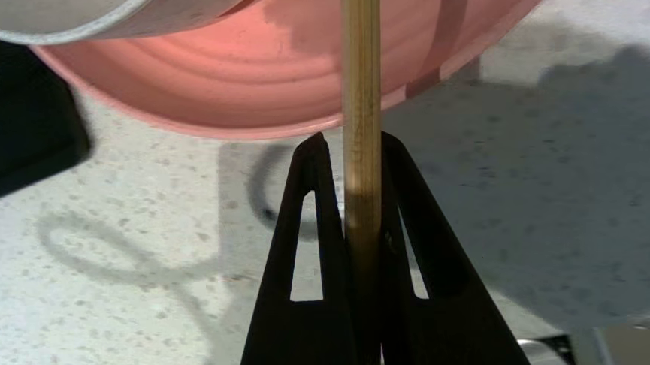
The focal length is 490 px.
Question: Ranking the spot at (575,164) and the speckled countertop at (22,304) by distance from the camera, which comes out farther?
Answer: The more distant is the speckled countertop at (22,304).

Question: What's the range from the camera to the spot at (237,330) (cm)?
Answer: Roughly 17.4 centimeters.

Question: What distance is the pink plate at (284,79) from the camera at (cm)?
Answer: Its depth is about 14.2 centimeters.

Question: Along the viewing direction, how far away is the spot at (514,34) (cm)?
Answer: That's 12.6 centimeters.

Question: Quick one: depth of the spot at (585,178) (cm)?
Answer: 12.7 centimeters.

Question: Need depth of the spot at (648,116) from the camera. Give it in cm.
Answer: Roughly 12.0 centimeters from the viewpoint.

Question: Tell me how far into the scene the spot at (65,332) sits, measured from the camera. Give it in cm.
Answer: 20.5 centimeters, roughly.

